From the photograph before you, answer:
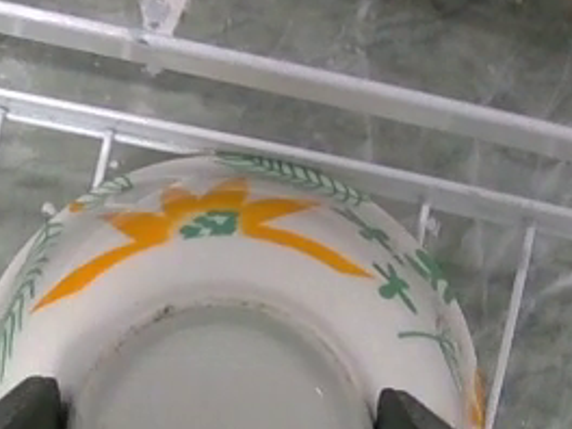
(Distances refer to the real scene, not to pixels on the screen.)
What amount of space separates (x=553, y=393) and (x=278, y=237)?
0.430ft

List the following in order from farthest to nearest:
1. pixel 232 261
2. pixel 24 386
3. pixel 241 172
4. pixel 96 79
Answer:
pixel 96 79
pixel 241 172
pixel 232 261
pixel 24 386

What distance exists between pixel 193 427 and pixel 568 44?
0.18 meters

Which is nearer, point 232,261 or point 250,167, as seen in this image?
point 232,261

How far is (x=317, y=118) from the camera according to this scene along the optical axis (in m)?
0.26

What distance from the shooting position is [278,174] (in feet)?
0.59

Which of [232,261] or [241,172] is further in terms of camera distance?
[241,172]

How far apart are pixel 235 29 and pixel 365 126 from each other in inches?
1.89

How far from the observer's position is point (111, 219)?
6.52 inches

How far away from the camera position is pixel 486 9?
0.865 ft

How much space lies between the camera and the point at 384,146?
0.26 m

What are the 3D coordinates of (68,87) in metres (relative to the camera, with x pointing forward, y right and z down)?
(0.251, -0.064, -0.037)

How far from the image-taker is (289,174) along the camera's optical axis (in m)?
0.18

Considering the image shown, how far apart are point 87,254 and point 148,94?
10.3cm

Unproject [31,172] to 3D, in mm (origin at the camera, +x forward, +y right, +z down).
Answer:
(247, -75, -12)

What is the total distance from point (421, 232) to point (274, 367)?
0.12 meters

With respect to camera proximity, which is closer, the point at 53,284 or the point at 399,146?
the point at 53,284

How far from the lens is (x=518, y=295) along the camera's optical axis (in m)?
0.25

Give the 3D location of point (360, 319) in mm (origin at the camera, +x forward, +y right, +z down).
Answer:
(155, 13, 19)

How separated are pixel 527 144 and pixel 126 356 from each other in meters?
0.08

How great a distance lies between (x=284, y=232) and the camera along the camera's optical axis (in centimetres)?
16.1

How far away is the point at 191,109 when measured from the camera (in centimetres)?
25.3

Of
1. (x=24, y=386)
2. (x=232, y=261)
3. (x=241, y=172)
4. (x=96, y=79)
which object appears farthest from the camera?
(x=96, y=79)
